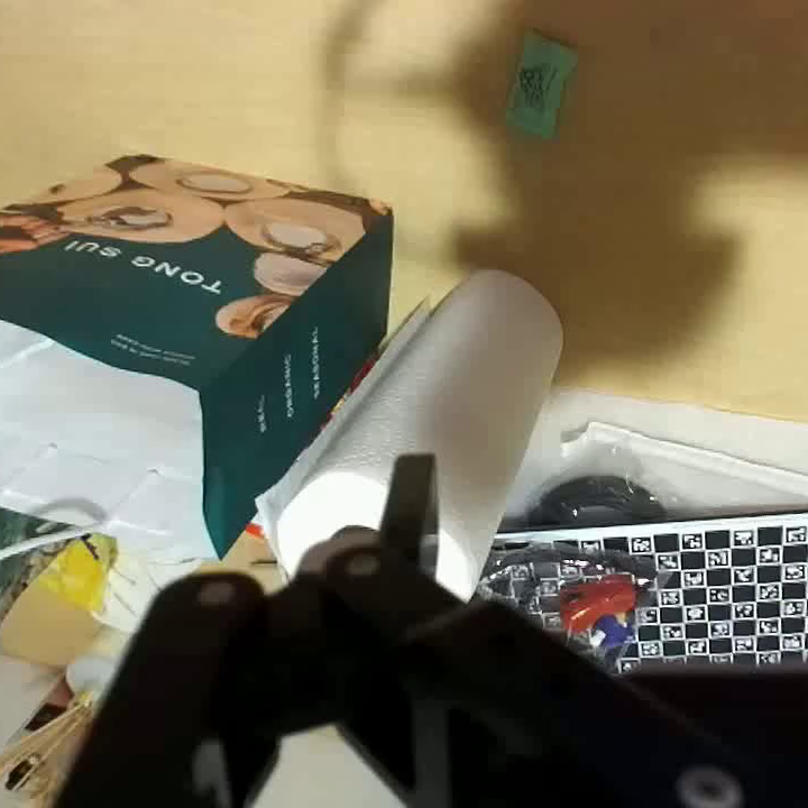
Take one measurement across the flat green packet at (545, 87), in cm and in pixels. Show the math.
Real size ≈ 3.7 cm
Edges: (513, 77), (566, 94)
Apparent size = sqrt((566 - 513)^2 + (94 - 77)^2) = 56 px
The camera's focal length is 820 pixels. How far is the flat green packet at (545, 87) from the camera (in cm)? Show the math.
Depth = focal length * real size / apparent size = 820 * 3.7 / 56 = 54.2 cm
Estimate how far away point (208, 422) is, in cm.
37.1
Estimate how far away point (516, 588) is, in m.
0.67
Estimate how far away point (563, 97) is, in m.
0.54
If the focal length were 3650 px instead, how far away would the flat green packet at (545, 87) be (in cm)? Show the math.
Depth = focal length * real size / apparent size = 3650 * 3.7 / 56 = 241.2 cm
